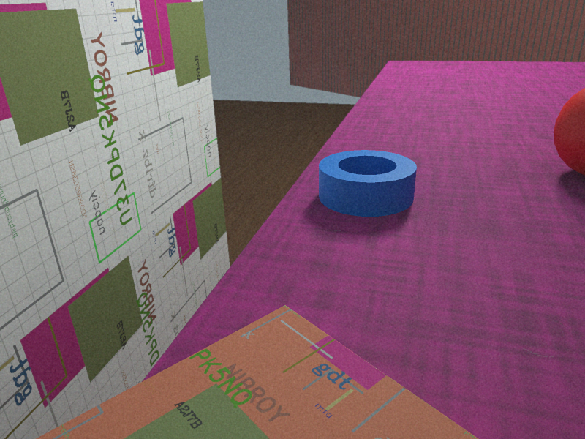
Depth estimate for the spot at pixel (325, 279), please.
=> It's 7.4 inches away.
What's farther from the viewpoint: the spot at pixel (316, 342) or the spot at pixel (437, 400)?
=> The spot at pixel (437, 400) is further away.
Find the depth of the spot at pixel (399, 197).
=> About 9.5 inches.
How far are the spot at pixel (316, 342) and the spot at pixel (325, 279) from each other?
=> Looks like 3.1 inches.
